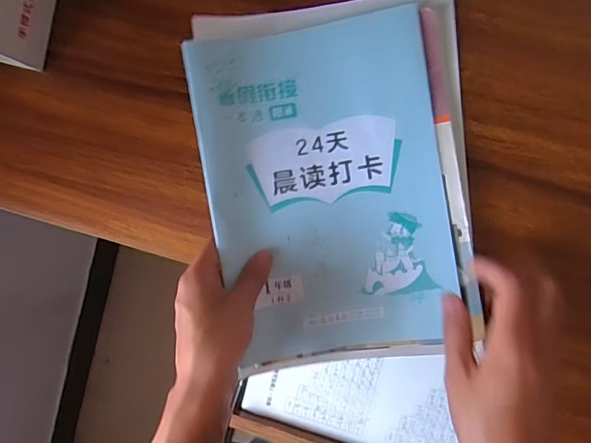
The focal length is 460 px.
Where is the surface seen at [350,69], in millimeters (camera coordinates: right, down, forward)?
(44, -121, 368)

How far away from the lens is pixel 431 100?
363 millimetres

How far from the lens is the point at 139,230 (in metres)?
0.411

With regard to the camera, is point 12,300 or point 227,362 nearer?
point 227,362

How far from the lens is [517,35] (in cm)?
36.2

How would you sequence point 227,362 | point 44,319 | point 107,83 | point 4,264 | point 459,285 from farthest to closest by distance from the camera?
point 44,319, point 4,264, point 107,83, point 459,285, point 227,362

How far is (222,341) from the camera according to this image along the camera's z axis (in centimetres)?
30.7

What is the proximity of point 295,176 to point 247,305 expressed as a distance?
111 mm

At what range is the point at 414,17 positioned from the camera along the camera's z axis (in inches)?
13.95

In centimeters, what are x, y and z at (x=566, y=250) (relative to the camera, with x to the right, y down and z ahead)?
(21.2, 2.3, 36.3)

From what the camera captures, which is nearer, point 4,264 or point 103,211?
point 103,211

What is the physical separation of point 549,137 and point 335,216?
0.581 ft

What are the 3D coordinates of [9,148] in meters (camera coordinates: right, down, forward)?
(-0.266, -0.068, 0.425)

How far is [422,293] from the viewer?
36.5 cm

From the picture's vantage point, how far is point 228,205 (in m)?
0.363

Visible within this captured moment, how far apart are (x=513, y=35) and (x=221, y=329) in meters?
0.313

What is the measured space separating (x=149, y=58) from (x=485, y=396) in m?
0.368

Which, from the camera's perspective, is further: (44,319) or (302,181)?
(44,319)

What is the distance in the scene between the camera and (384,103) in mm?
367

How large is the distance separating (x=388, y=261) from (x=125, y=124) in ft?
0.846

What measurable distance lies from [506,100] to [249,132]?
0.203m

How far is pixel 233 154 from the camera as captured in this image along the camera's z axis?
366 millimetres

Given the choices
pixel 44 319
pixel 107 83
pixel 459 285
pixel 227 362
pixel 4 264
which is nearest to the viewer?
pixel 227 362
